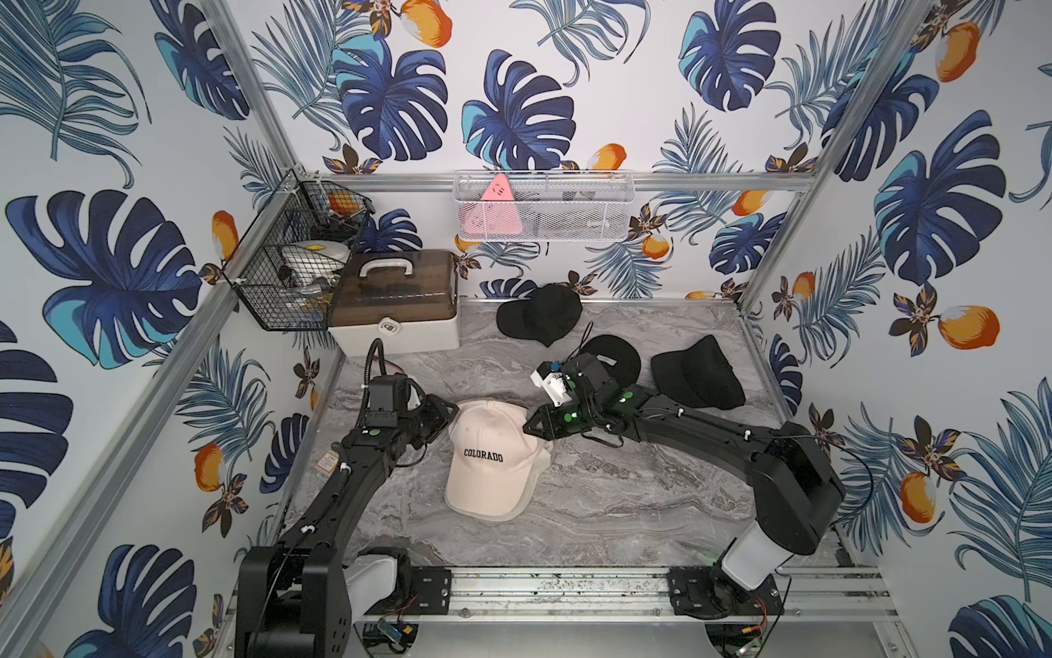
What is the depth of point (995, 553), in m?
0.578
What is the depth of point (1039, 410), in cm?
53.0
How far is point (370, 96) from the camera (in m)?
0.818
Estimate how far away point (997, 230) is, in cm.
58.6
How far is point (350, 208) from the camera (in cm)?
97.5
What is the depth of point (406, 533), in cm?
83.1
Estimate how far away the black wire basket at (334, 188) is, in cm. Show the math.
Edge pixels: (292, 169), (375, 206)
Physical size: about 19.5 cm
Apparent size = sqrt((375 - 292)^2 + (206 - 169)^2) = 91 px
Focal length: about 410 px
Distance from the camera = focal length * physical size / apparent size = 410 * 19.5 / 91 = 87.9 cm
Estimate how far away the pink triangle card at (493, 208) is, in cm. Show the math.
Edge pixels: (493, 180), (493, 236)
Physical size: about 11.9 cm
Apparent size = 236 - 180 = 56 px
Distance from the camera = focal length * physical size / apparent size = 410 * 11.9 / 56 = 87.1 cm
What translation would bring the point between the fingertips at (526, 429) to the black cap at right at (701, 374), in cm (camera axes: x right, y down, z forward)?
44.0, -9.8, 20.1
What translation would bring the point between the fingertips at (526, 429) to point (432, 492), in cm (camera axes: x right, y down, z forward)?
-20.3, 14.6, 5.4
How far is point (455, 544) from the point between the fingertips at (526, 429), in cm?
26.9
